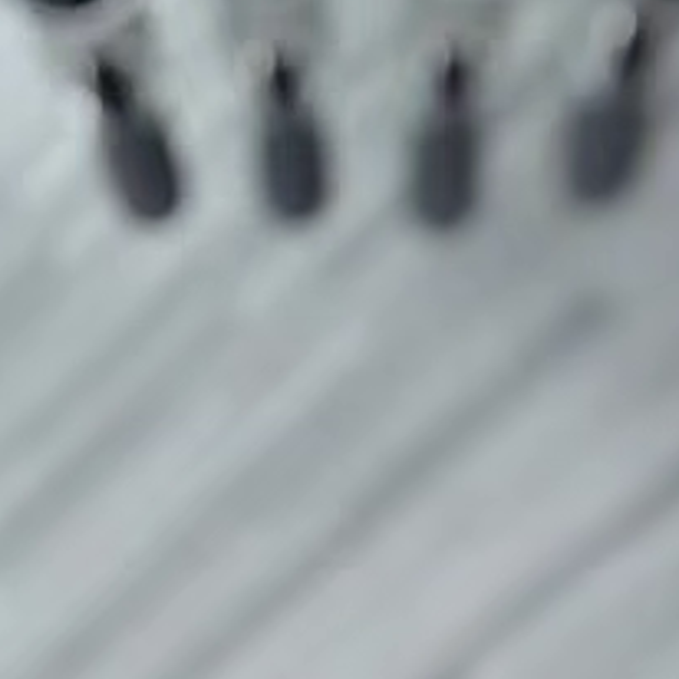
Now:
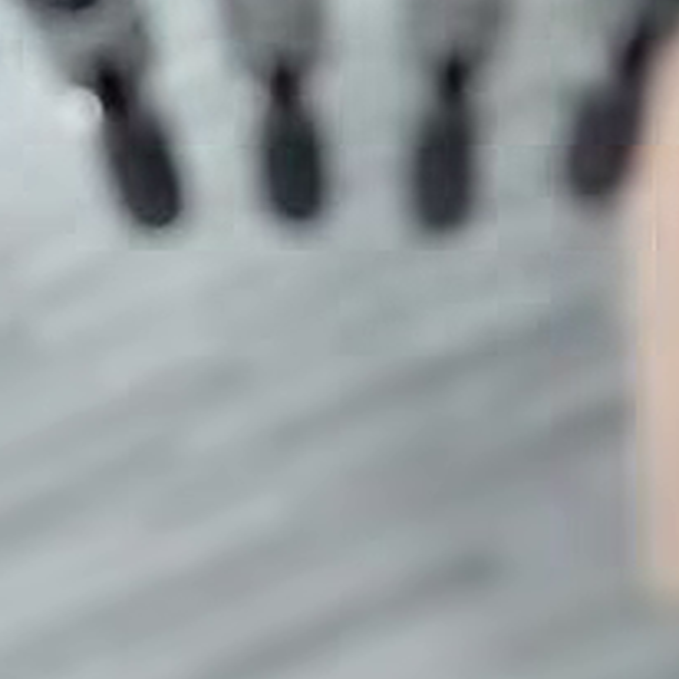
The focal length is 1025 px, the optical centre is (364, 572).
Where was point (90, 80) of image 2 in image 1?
on the gripper
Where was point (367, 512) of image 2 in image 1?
[451, 302]
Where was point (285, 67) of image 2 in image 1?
on the gripper
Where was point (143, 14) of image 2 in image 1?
on the gripper
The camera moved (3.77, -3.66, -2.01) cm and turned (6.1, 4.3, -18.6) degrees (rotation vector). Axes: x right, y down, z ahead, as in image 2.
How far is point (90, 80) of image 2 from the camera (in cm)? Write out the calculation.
Match in image 1: it moves with the camera, so can't triangulate
Depth by eye ≈ 11.0 cm
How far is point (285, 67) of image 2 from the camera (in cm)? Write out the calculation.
Match in image 1: it moves with the camera, so can't triangulate
Depth by eye ≈ 12.3 cm
